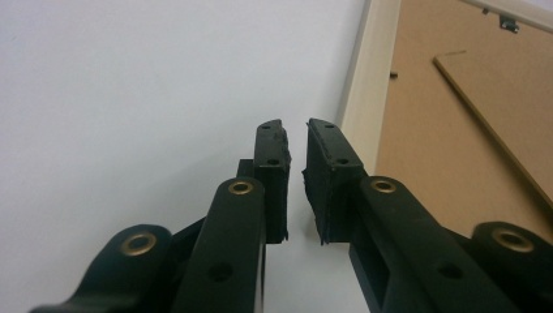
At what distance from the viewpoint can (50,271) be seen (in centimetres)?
11.7

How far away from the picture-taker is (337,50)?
20.8 cm

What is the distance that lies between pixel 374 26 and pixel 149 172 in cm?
18.7

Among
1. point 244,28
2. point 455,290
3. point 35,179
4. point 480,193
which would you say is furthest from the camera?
point 244,28

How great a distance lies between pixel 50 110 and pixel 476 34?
0.303 metres

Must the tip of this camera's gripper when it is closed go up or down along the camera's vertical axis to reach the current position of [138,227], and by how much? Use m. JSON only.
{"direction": "down", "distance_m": 0.021}

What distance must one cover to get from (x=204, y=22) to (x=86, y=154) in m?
0.115

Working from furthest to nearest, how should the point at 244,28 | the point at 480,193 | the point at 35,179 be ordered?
the point at 244,28 > the point at 480,193 > the point at 35,179

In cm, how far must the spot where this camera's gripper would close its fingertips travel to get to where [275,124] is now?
1.0

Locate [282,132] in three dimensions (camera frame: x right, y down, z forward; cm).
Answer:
(0.2, -0.9, 10.4)

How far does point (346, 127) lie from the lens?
16.3 centimetres

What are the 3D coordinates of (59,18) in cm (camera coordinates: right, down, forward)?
(-13.3, -8.5, 17.2)

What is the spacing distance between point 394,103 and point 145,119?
0.149 meters

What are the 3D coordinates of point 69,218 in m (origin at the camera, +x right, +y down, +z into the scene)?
(-0.093, 0.028, 0.127)

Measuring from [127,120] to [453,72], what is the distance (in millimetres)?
215

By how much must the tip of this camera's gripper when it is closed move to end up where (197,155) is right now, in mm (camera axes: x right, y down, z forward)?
(-47, 4, 44)

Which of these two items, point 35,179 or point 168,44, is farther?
point 168,44

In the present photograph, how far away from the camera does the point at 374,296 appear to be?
65 mm

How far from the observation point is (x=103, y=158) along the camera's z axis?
141 mm

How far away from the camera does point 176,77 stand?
170 mm

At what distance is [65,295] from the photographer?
114mm

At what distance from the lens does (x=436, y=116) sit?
0.182m

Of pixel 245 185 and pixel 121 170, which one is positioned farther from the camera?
pixel 121 170

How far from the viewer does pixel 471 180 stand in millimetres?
164

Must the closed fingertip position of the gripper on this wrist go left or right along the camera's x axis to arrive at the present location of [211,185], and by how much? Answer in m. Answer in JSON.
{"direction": "left", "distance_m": 0.038}

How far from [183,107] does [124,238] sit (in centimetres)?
11.2

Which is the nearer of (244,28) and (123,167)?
(123,167)
